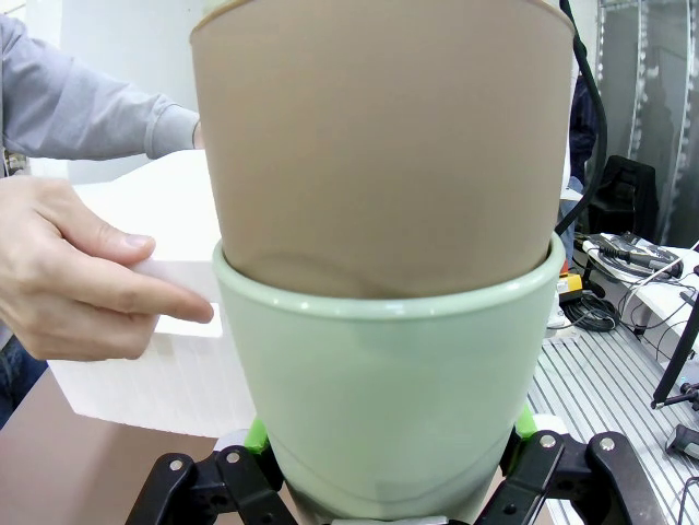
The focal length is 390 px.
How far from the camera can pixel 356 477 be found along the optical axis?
0.264 feet

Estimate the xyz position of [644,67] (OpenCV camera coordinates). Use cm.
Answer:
(233.9, -175.8, 227.1)

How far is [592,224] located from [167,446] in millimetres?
2759

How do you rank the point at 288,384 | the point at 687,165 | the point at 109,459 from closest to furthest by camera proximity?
the point at 288,384 → the point at 109,459 → the point at 687,165

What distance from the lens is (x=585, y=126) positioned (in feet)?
5.783

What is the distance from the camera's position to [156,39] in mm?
2146

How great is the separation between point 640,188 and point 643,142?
2.490ft

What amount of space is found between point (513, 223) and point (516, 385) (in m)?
0.038

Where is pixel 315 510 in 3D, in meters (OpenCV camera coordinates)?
(-0.012, 0.062, 0.096)

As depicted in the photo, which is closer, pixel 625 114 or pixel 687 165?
pixel 687 165

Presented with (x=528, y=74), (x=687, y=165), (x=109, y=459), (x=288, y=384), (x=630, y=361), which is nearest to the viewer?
(x=528, y=74)

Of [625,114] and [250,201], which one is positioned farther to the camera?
[625,114]

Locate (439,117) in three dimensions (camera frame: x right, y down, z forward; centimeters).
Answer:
(1.1, -2.3, 5.2)

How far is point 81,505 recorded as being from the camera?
0.261m

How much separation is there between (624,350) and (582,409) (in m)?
0.258

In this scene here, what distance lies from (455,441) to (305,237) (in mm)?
52

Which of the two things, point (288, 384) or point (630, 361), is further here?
point (630, 361)

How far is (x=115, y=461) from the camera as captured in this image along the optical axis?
0.318 metres

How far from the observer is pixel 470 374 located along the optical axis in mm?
69

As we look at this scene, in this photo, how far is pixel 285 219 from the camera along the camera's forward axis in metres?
0.062

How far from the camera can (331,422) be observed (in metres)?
0.074

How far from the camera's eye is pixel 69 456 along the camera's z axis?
307 mm

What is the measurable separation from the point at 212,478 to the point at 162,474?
1.4 centimetres
